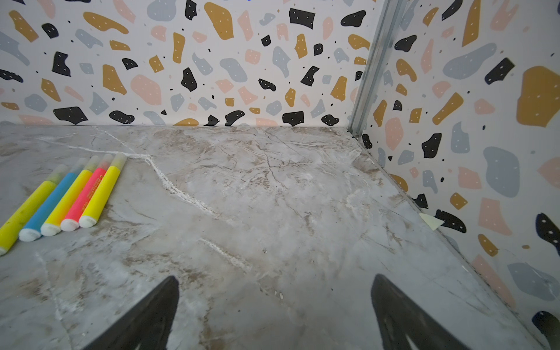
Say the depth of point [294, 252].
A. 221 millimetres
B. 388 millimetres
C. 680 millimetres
A

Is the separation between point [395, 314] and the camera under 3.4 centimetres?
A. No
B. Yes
A

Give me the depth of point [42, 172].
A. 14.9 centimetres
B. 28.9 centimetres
B

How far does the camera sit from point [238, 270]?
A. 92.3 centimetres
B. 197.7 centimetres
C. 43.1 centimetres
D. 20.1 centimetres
D

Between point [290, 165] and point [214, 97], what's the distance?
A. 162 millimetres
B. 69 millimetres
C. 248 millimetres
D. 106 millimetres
C

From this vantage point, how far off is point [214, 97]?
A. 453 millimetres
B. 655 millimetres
A

